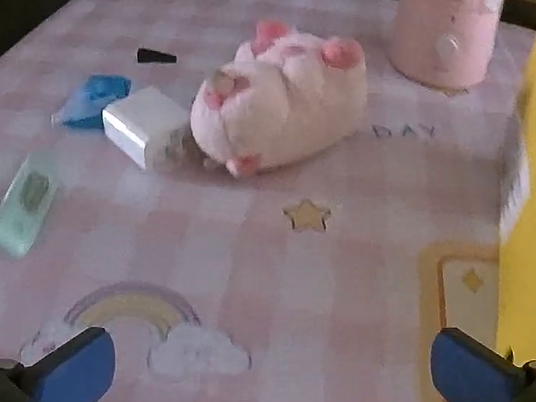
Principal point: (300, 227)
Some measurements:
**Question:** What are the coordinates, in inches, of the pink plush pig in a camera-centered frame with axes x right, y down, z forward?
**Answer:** (0.2, -2.1, 11.7)

